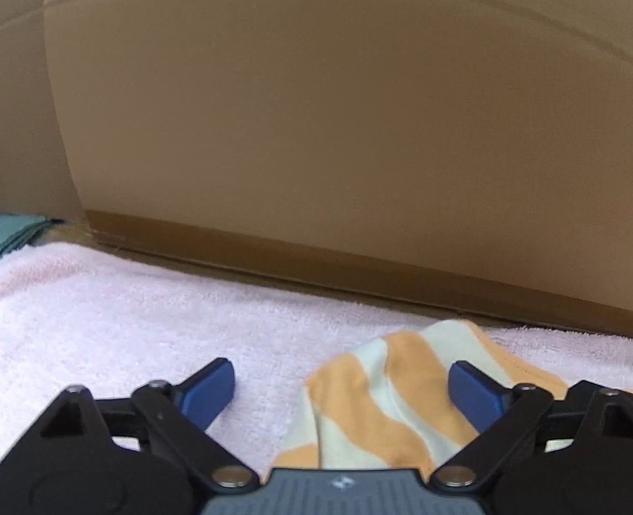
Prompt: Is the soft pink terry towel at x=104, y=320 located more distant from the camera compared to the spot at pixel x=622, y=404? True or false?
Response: true

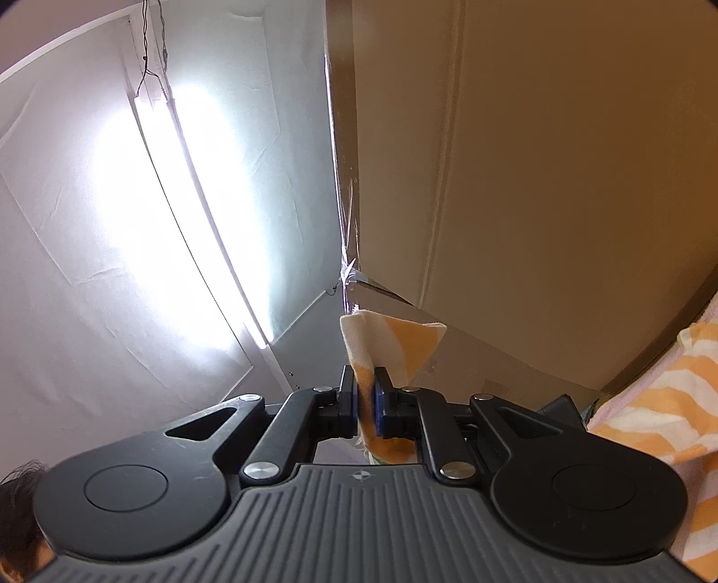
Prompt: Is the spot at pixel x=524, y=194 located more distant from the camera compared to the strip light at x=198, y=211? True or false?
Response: false

